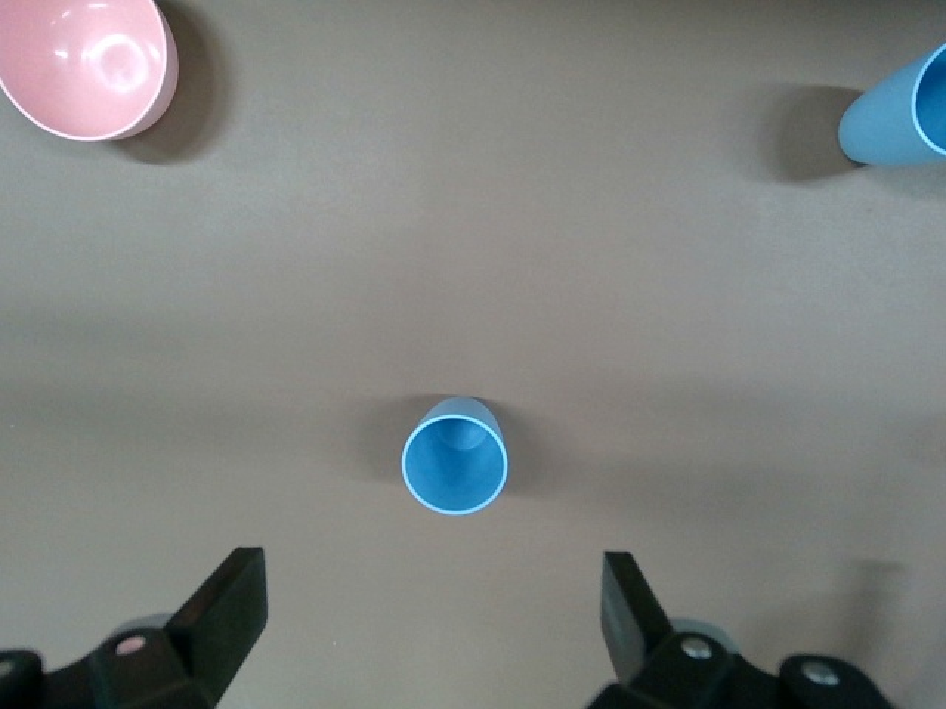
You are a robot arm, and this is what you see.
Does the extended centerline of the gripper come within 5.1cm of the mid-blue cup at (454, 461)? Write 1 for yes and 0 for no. 0
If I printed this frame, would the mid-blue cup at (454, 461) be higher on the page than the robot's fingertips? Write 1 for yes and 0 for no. 1.
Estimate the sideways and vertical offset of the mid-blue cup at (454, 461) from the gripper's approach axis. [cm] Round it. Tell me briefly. You'd move 1cm left and 7cm down.
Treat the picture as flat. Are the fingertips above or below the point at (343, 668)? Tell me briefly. The fingertips appear above the point at (343, 668) in the picture.
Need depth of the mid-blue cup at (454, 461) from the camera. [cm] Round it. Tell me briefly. The scene depth at the mid-blue cup at (454, 461) is 51cm.
